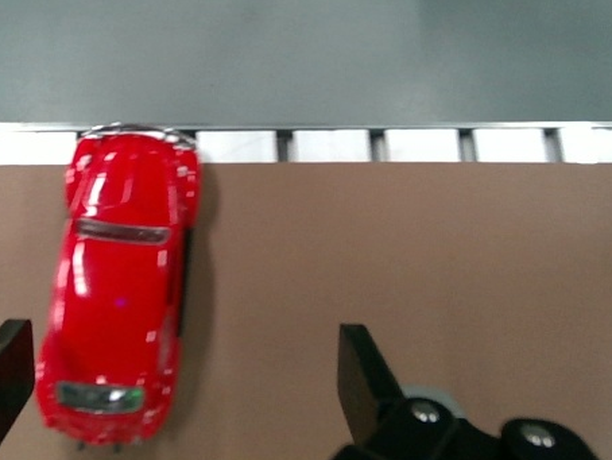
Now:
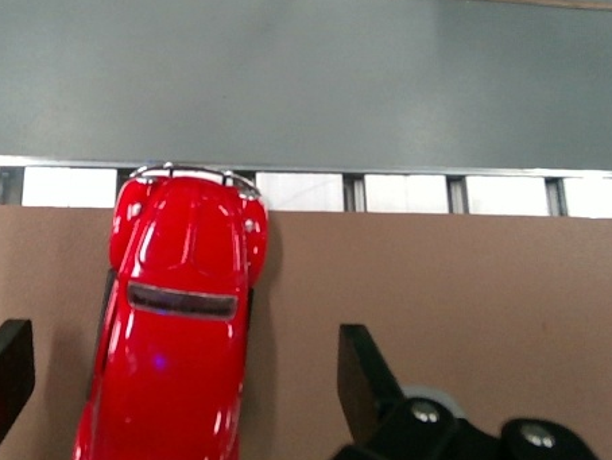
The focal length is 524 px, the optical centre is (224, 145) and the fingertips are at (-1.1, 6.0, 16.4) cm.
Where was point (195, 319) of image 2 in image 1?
[132, 245]
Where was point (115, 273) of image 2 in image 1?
[68, 213]
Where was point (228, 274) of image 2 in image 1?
[162, 210]
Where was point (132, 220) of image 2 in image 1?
[83, 169]
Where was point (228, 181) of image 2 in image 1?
[169, 136]
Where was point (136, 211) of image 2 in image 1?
[87, 161]
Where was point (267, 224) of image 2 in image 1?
[201, 172]
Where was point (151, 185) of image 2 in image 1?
[100, 140]
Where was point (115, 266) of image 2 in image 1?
[68, 207]
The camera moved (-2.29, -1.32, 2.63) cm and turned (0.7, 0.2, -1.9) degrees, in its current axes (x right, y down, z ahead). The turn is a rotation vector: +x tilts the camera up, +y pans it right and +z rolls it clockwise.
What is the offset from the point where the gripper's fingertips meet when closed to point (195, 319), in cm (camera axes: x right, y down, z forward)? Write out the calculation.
Match in image 1: (132, 245)
Lens distortion: small
Corrected for the turn = (132, 245) rotated by (-0.7, -0.2, 1.9) degrees = (127, 249)
Parallax in y = 249 - 319 = -70 px
Pixels from centre = 249 - 145 = 104 px
Depth = (focal length · move down - pixels from centre · move ahead) / parallax = (524 · (-1.32) - 104 · 2.63) / (-70) = (-691.68 - 273.52) / (-70) = -965.2 / (-70) = 13.8 cm
Right of the camera = (x - centre x) · depth / focal length = (195 - 224) · 13.8 / 524 = -0.8 cm
Down from the camera = (y - centre y) · depth / focal length = (319 - 145) · 13.8 / 524 = 4.6 cm
From the fingertips = (right, down, depth) - fingertips = (-0.8, 4.6, 13.8) - (-1.1, 6.0, 16.4) = (0.3, -1.4, -2.6) cm
Between the fingers? maybe
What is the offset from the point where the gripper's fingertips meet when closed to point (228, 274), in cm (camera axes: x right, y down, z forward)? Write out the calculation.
Match in image 1: (162, 210)
Lens distortion: small
Corrected for the turn = (162, 210) rotated by (-0.7, -0.2, 1.9) degrees = (158, 214)
Parallax in x = 158 - 228 = -70 px
Pixels from centre = 158 - 224 = -66 px
Depth = (focal length · move right - pixels from centre · move ahead) / parallax = (524 · (-2.29) - (-66) · 2.63) / (-70) = (-1199.96 - (-173.58)) / (-70) = -1026.38 / (-70) = 14.7 cm
Right of the camera = (x - centre x) · depth / focal length = (228 - 224) · 14.7 / 524 = 0.1 cm
Down from the camera = (y - centre y) · depth / focal length = (274 - 145) · 14.7 / 524 = 3.6 cm
From the fingertips = (right, down, depth) - fingertips = (0.1, 3.6, 14.7) - (-1.1, 6.0, 16.4) = (1.2, -2.4, -1.7) cm
Between the fingers? no
